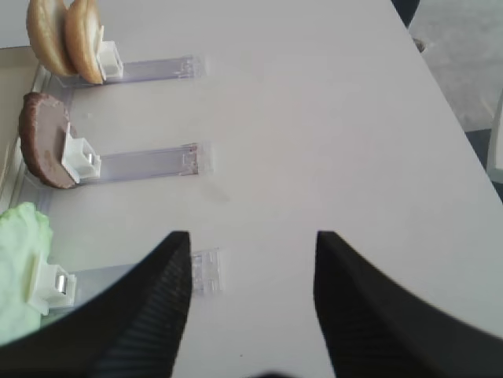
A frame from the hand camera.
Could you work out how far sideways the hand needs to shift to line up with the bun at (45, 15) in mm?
left: 205 mm
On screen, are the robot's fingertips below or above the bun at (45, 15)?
below
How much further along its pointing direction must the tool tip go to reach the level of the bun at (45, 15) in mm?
315 mm
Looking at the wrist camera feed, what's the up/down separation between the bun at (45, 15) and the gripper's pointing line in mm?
up: 76 mm
